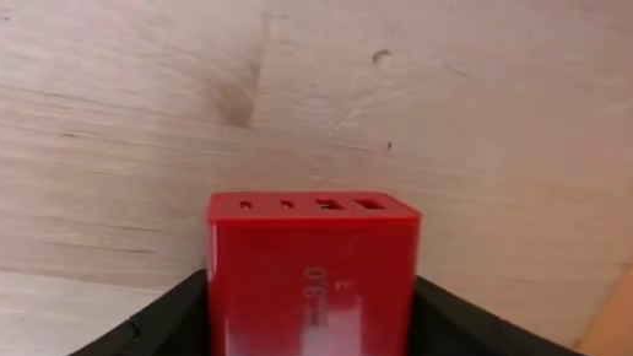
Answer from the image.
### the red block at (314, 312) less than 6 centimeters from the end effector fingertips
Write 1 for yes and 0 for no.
1

